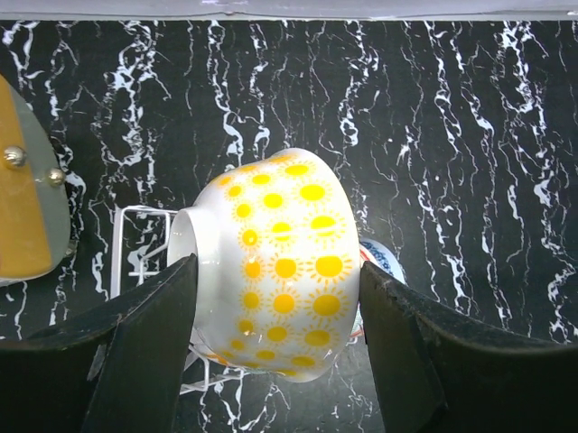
> Camera distance of pixel x=536, y=121? No need to be exact.
56 cm.
> Estimate, in the real 3D scene, the distance from pixel x=571, y=188 to pixel x=399, y=141. No need to be exact.
29 cm.
> What distance separates pixel x=540, y=152 from pixel x=446, y=370? No need to be exact.
63 cm.
> Is pixel x=520, y=226 or pixel x=446, y=370 the nearer one?
Pixel x=446, y=370.
> please estimate depth for pixel x=399, y=141
No need to be exact.
53 cm.
